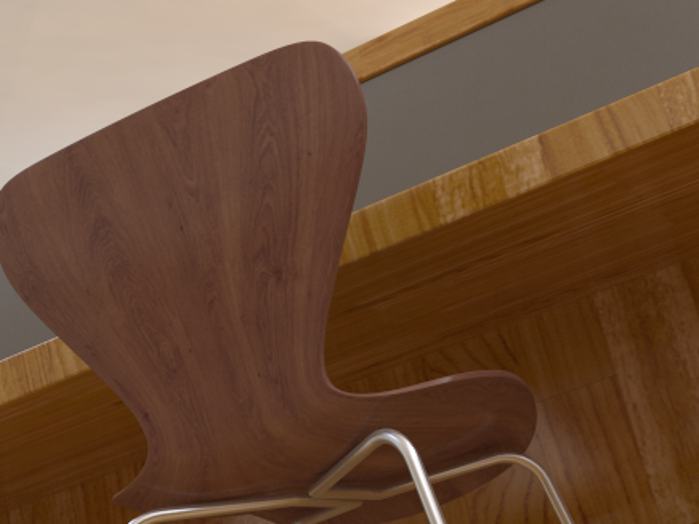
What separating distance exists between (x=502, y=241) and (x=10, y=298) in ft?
3.44

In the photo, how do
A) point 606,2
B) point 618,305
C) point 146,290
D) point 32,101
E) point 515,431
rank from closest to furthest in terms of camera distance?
1. point 146,290
2. point 515,431
3. point 618,305
4. point 606,2
5. point 32,101

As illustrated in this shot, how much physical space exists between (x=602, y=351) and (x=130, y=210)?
2.30 ft

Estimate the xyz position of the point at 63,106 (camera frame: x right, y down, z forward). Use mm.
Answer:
(-1758, -957, 8903)

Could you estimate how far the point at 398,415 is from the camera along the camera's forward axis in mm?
1178

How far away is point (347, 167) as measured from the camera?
1.18 m

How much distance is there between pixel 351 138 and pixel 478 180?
201 mm

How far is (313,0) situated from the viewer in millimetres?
7342

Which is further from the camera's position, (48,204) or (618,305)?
(618,305)

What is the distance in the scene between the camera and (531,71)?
6.16 feet

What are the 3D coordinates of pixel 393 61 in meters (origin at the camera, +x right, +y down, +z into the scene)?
(0.06, -0.28, 1.97)

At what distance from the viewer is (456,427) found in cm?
124

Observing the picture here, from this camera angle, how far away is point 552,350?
1750mm

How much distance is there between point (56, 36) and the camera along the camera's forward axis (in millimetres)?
7646

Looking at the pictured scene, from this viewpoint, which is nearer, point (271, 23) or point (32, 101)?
point (271, 23)

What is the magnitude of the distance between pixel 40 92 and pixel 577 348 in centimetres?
726

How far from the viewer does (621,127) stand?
128 centimetres

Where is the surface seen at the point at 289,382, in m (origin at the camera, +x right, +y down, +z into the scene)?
(-0.05, 0.10, 1.19)

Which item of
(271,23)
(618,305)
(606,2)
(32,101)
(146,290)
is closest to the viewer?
(146,290)

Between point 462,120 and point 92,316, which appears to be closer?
point 92,316

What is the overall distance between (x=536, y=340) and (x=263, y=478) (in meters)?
0.62

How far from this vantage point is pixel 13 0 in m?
7.13

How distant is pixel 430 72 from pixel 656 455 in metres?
0.62
